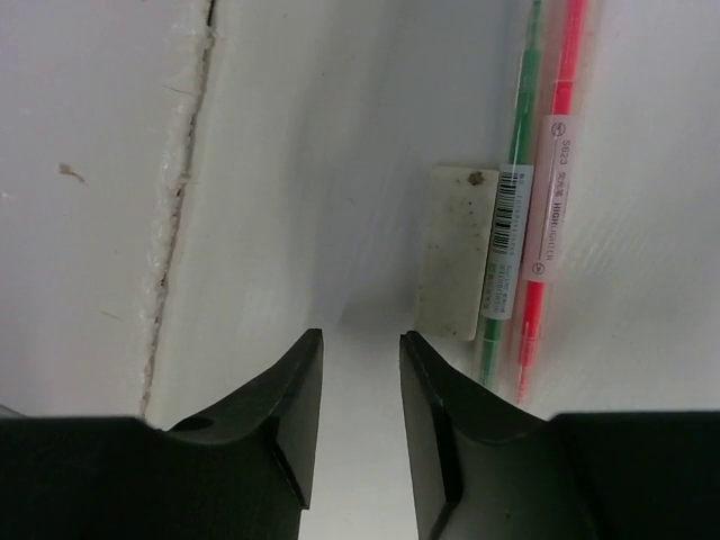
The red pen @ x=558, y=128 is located 8.8 cm from the end effector's fingertips.
